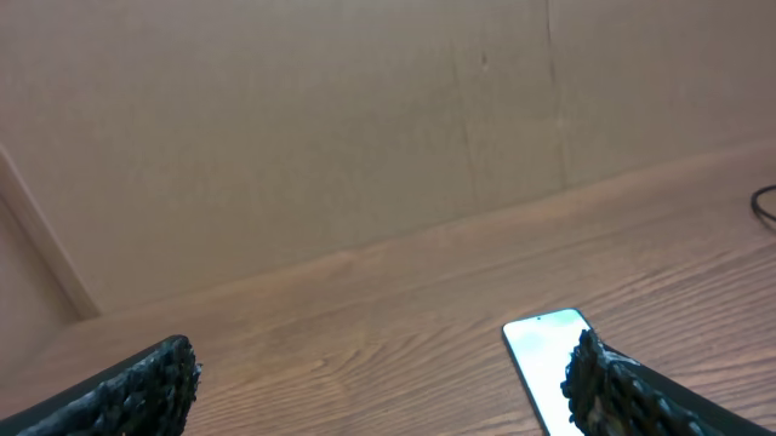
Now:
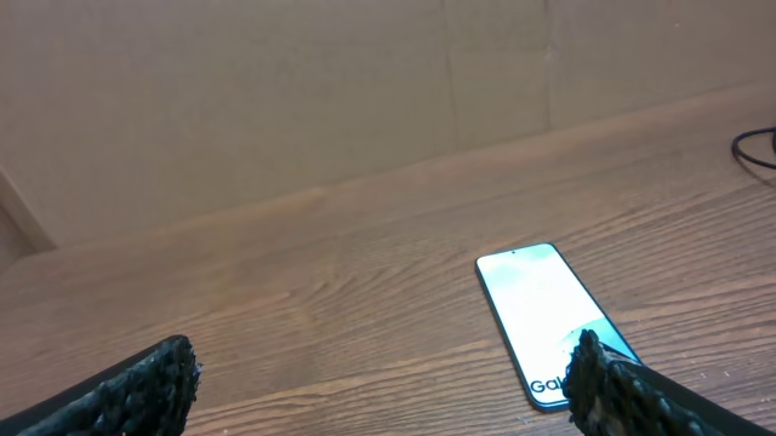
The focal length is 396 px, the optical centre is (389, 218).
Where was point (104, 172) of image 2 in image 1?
[148, 243]
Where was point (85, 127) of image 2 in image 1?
[133, 203]
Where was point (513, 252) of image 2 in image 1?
[538, 318]
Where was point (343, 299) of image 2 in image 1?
[375, 368]
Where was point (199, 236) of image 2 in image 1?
[233, 302]
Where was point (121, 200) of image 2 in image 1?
[162, 268]
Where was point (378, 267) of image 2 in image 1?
[407, 334]
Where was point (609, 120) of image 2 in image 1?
[624, 177]
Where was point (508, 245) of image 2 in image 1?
[533, 310]
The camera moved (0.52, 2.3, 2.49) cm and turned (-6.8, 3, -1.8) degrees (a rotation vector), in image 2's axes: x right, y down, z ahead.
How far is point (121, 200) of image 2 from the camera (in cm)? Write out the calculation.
In image 1: (162, 268)
Lens distortion: small
With the camera's turn undone = (162, 268) rotated by (6.8, -3, 1.8) degrees = (135, 214)
Shift in x = 135 - 121 = 14 px
Pixels from centre = 135 - 389 = -254 px
Depth = (focal length * move right - pixels from centre * move ahead) / shift = (396 * 0.52 - (-254) * 2.49) / 14 = (205.92 - (-632.46)) / 14 = 838.38 / 14 = 59.9 cm
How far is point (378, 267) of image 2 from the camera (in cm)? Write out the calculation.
In image 1: (407, 334)
Lens distortion: small
With the camera's turn undone = (407, 334) rotated by (6.8, -3, 1.8) degrees = (383, 285)
Shift in y = 285 - 267 = 18 px
Pixels from centre = 285 - 218 = 67 px
Depth = (focal length * move down - pixels from centre * move ahead) / shift = (396 * 2.3 - 67 * 2.49) / 18 = (910.8 - 166.83) / 18 = 743.97 / 18 = 41.3 cm
